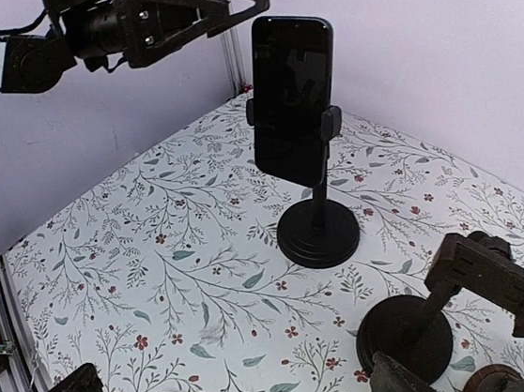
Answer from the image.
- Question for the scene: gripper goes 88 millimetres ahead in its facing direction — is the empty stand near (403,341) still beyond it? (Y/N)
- Y
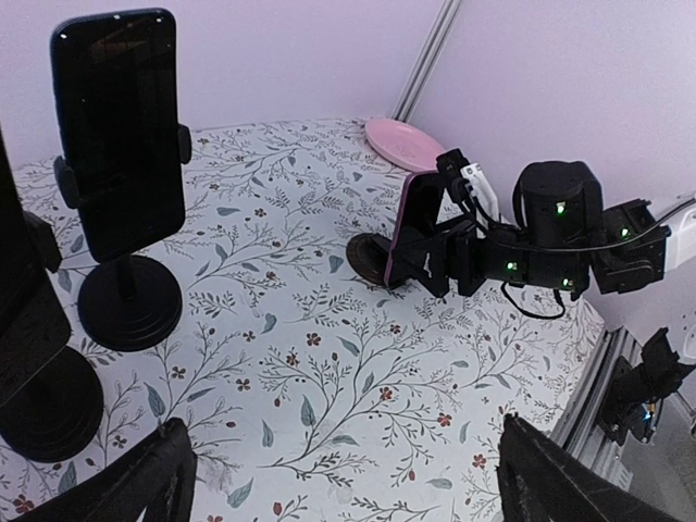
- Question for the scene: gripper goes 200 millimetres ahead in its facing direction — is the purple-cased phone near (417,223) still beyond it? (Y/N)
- Y
